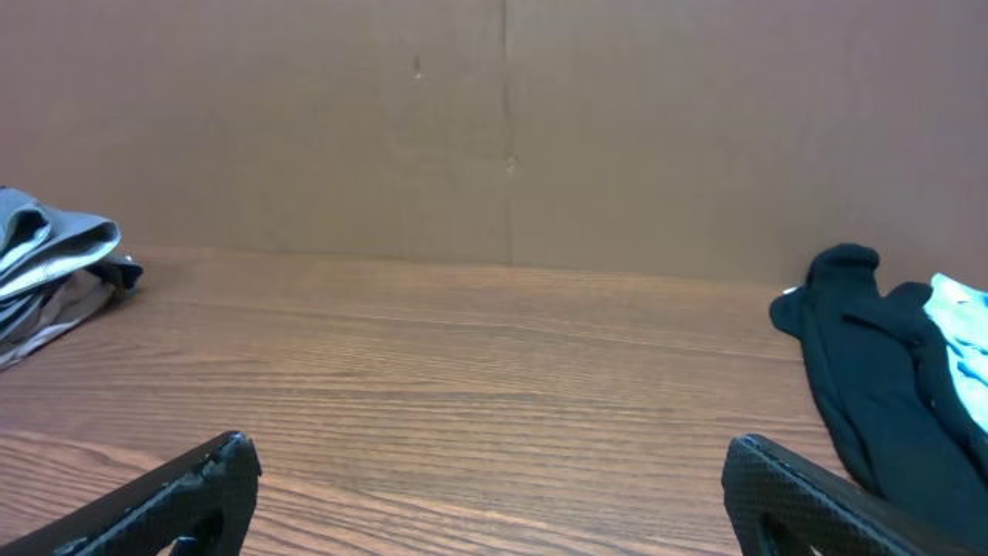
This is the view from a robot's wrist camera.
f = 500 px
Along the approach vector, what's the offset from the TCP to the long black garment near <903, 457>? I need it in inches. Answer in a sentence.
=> The forward offset of the long black garment near <903, 457> from the gripper's fingertips along the gripper's axis is 6.5 in.
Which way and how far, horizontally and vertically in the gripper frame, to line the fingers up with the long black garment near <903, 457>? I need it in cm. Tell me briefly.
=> Move the gripper 25.8 cm right and 16.1 cm down.
